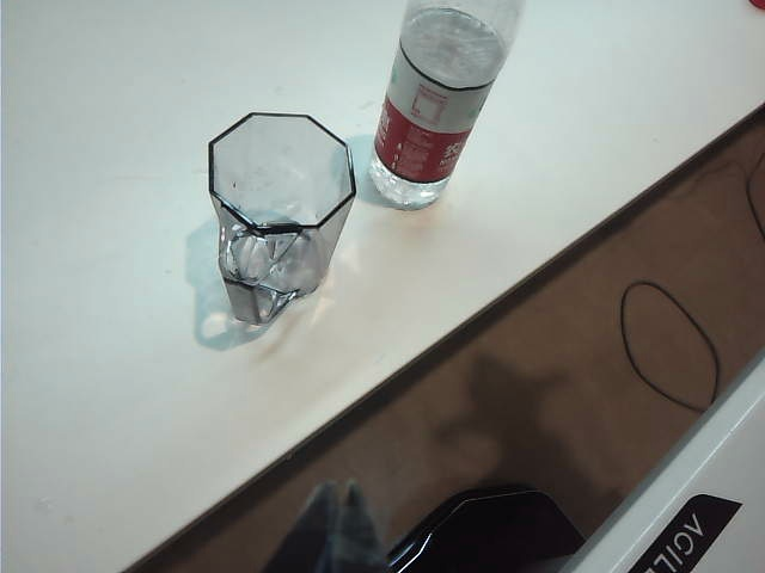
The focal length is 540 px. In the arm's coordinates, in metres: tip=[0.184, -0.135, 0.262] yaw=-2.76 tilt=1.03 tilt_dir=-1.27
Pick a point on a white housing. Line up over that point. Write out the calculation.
White housing: at (705, 501)
Where the gripper would land: (306, 569)
Error right in the image ≈ 0.221 m
Error up in the image ≈ 0.038 m
Image right, in the arm's axes = (cos(yaw), sin(yaw)) = (cos(-2.76), sin(-2.76)) = (-0.928, -0.372)
Image up, in the arm's axes = (-sin(yaw), cos(yaw)) = (0.372, -0.928)
Move = error right × image right + error up × image up = 0.221 × (-0.928, -0.372) + 0.038 × (0.372, -0.928) = (-0.191, -0.117) m
New position = tip + move = (0.184, -0.135) + (-0.191, -0.117) = (-0.007, -0.252) m
Distance to move = √((-0.191)² + (-0.117)²) = 0.224 m
Lined up before the move (within 0.02 m)? 0.224 ≥ 0.02, so no
